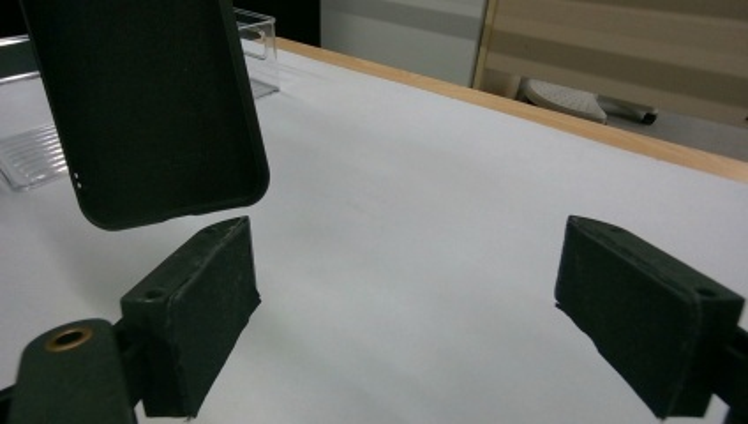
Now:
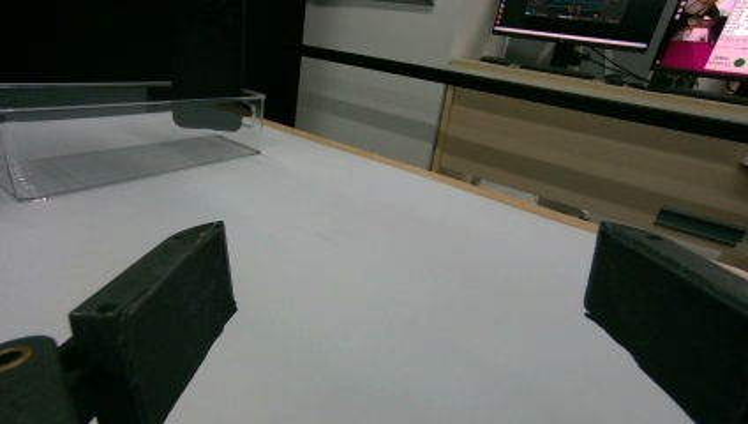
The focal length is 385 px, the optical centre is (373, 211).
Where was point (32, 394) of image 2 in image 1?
on the gripper
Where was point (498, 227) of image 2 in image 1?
[570, 171]
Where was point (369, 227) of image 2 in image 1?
[411, 186]
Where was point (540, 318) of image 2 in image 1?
hidden
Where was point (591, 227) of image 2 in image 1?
[686, 154]
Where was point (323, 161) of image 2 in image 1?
[352, 93]
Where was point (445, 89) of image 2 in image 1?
out of view
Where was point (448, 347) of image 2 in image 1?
[521, 368]
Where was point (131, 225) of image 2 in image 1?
hidden
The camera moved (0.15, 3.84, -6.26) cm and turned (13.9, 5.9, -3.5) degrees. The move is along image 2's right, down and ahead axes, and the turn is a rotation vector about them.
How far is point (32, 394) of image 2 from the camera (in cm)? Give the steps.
In image 1: it moves with the camera, so can't triangulate
Estimated depth ≈ 4.9 cm
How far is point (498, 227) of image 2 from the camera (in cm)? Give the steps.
In image 1: (570, 171)
Lens distortion: small
Corrected for the turn = (570, 171) rotated by (-13.9, -5.9, 3.5) degrees = (523, 275)
Shift in y = 275 - 227 = 48 px
Pixels from centre = 275 - 211 = 64 px
Depth = (focal length * move down - pixels from centre * move ahead) / shift = (385 * 3.84 - 64 * (-6.26)) / 48 = (1478.4 - (-400.64)) / 48 = 1879.04 / 48 = 39.1 cm
